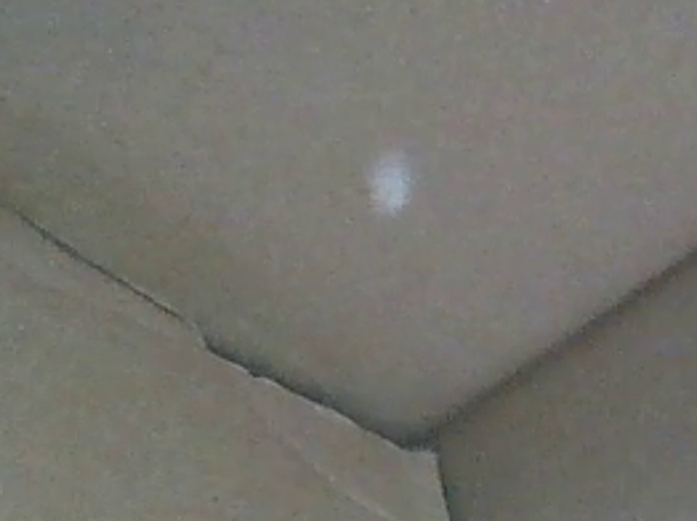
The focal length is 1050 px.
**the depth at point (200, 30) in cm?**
approximately 15.0 cm

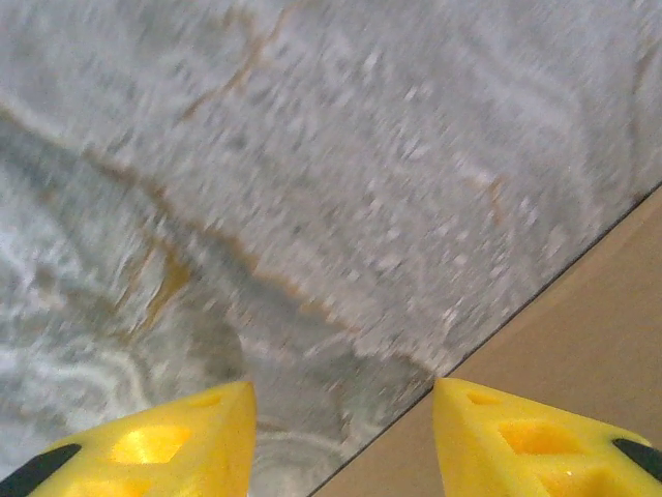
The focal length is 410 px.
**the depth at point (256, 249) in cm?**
approximately 8.4 cm

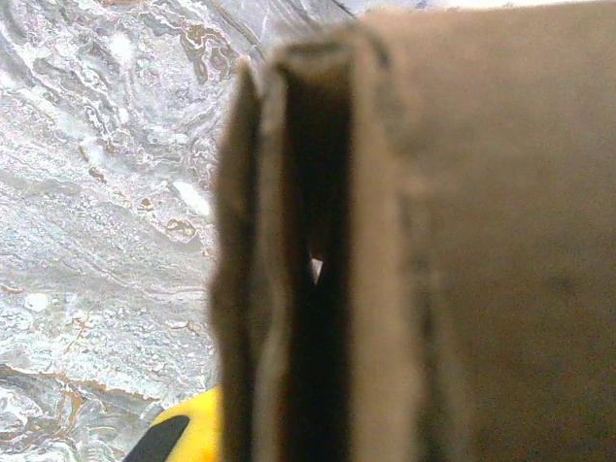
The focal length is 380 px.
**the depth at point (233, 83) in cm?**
approximately 31.2 cm

